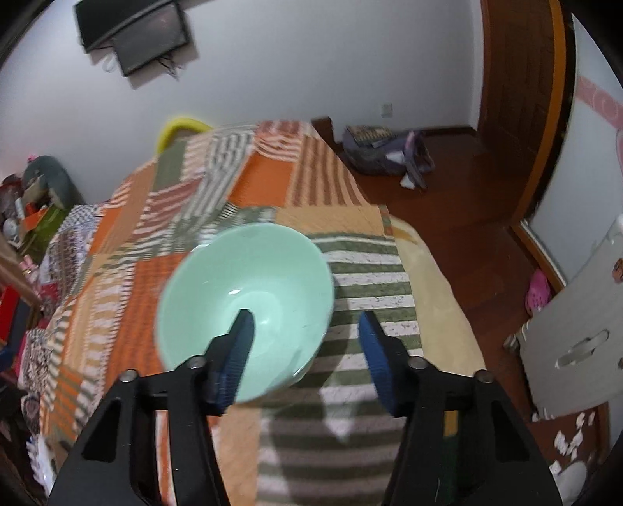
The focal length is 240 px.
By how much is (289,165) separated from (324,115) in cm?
88.4

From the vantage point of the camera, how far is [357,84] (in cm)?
96.1

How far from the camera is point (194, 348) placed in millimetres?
159

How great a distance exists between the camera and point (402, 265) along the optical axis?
7.76 inches

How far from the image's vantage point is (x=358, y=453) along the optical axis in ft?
0.358

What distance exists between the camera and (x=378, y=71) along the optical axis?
0.913 m

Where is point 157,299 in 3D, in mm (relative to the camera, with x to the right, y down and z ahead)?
(-152, 41, 215)

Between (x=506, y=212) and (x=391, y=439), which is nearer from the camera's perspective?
(x=391, y=439)

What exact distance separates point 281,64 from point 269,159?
2.646ft

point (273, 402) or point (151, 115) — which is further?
point (151, 115)

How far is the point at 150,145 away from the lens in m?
0.948

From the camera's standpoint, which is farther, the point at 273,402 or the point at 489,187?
the point at 489,187

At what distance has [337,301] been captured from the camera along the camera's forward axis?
7.04 inches

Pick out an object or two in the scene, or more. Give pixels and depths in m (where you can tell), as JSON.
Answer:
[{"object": "wooden floor", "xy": [460, 210], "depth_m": 0.893}, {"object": "bowl", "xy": [249, 304]}, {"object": "white cabinet", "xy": [576, 343]}, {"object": "bag", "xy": [386, 156], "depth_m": 0.991}]

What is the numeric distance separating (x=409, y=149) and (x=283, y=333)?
3.499ft

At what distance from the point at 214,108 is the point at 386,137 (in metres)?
0.816

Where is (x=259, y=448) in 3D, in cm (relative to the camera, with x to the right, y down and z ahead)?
(-3.0, 12.6, 12.3)

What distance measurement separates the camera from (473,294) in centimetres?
67.1
